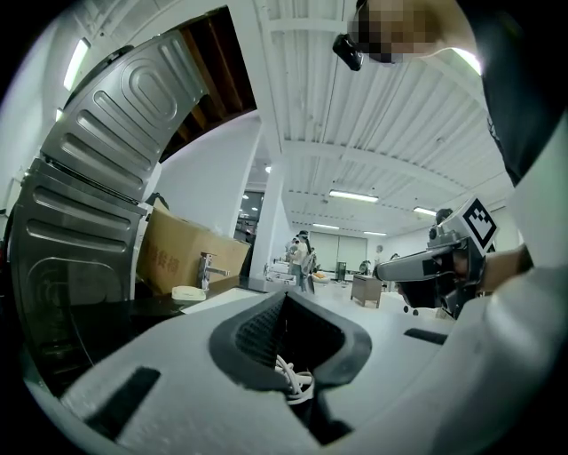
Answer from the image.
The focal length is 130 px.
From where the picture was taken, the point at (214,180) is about 1.36 metres away.
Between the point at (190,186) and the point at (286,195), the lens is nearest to the point at (190,186).
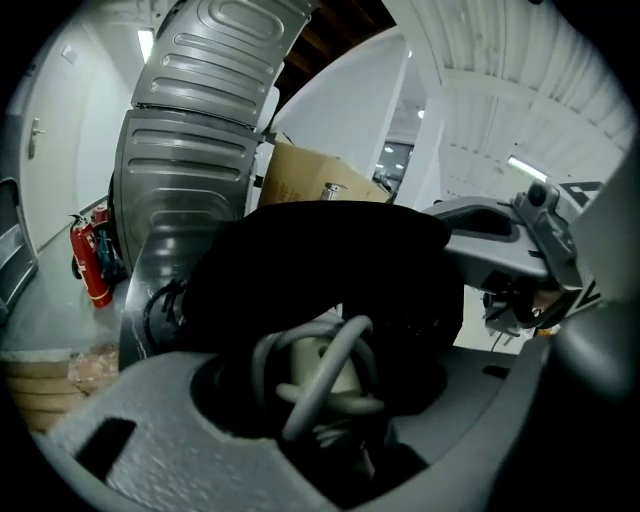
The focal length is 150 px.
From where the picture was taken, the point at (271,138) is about 1.03 metres away.
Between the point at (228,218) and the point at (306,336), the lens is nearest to the point at (306,336).
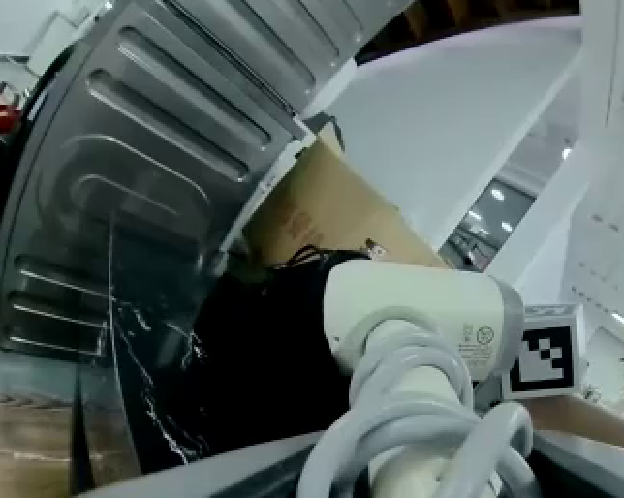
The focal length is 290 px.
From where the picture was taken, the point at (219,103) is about 0.67 metres away.
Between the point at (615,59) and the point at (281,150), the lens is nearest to the point at (281,150).
